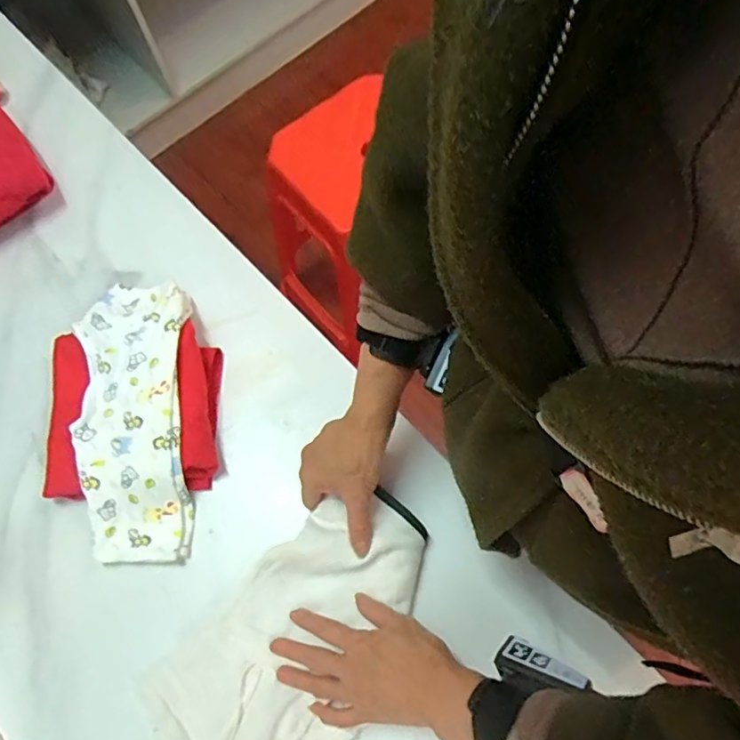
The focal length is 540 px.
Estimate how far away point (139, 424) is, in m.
0.535
